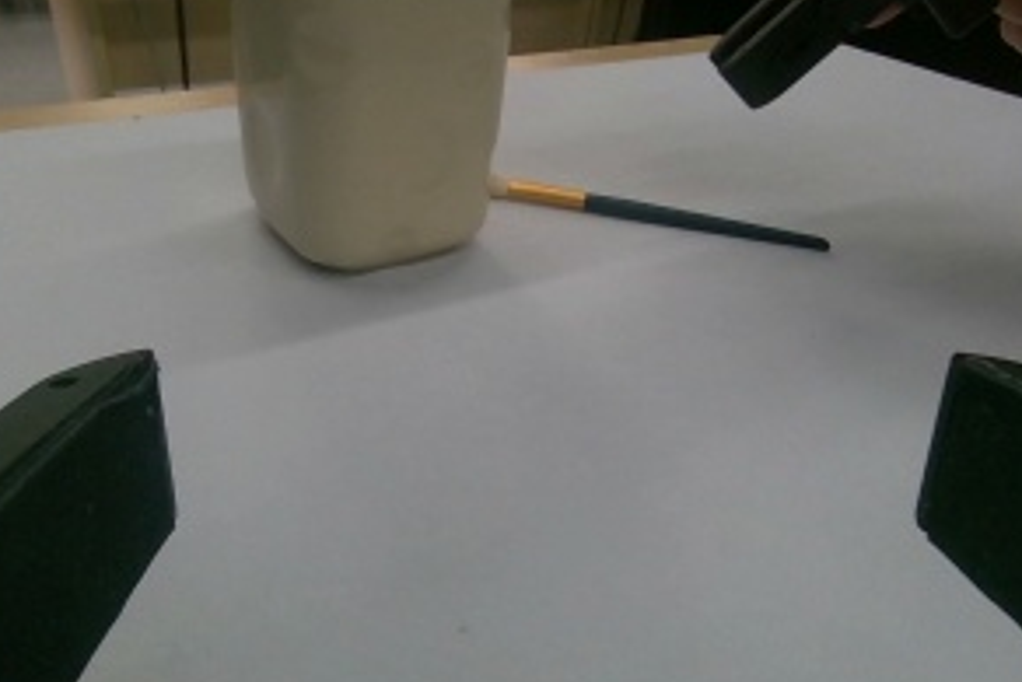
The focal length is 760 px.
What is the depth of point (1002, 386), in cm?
8.2
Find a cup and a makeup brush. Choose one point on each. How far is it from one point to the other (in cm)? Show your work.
Cup: pixel (369, 26), depth ≈ 22.9 cm
Makeup brush: pixel (509, 187), depth ≈ 35.4 cm
Difference in the image plane ≈ 5.3 cm
Depth difference = 35.4 − 22.9 = 12.5 cm
Straight-line distance = √(difference in the image plane² + depth difference²) = √(5.3² + 12.5²) = 13.6 cm
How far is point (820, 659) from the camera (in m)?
0.172
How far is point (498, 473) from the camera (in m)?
0.212
